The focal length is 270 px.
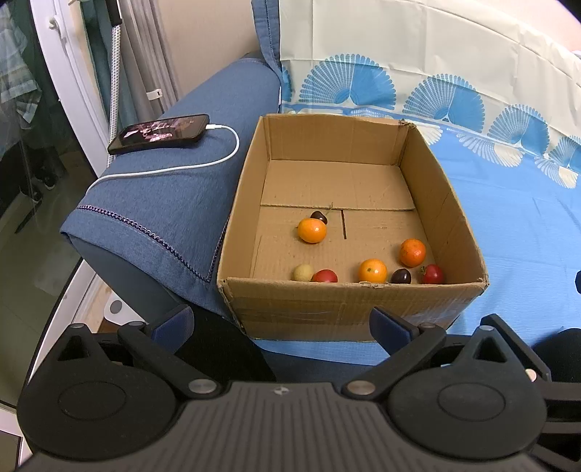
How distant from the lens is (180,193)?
1.001ft

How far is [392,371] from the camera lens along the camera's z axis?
6.4 centimetres

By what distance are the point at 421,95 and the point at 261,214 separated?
0.569 meters

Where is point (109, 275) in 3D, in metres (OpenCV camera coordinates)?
(-0.221, 0.042, 0.289)

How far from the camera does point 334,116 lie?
0.428m

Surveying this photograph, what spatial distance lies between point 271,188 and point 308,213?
3.25 inches

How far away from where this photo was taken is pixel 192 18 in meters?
0.673

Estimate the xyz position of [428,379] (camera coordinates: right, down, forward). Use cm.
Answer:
(3.8, 3.6, 5.7)

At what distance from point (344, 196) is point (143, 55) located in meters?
0.726

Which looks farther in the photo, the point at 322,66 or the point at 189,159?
the point at 322,66

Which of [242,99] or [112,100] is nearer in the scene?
[242,99]

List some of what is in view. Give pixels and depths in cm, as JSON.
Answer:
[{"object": "dark fruit", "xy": [319, 217], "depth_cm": 39.2}, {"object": "red tomato", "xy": [433, 274], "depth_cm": 30.8}, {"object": "cardboard box", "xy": [348, 303], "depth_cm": 24.6}, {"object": "dark plum", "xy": [401, 277], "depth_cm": 31.5}, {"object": "charging phone", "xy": [159, 133], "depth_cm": 34.1}, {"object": "pale yellow fruit", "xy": [303, 272], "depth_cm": 33.0}]

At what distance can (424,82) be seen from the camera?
561 mm

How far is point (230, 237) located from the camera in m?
0.273

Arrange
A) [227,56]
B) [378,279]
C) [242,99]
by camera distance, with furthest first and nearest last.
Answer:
[227,56] → [242,99] → [378,279]

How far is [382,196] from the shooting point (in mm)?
436

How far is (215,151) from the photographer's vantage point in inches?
13.83

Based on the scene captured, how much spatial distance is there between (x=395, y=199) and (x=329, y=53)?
1.485 feet
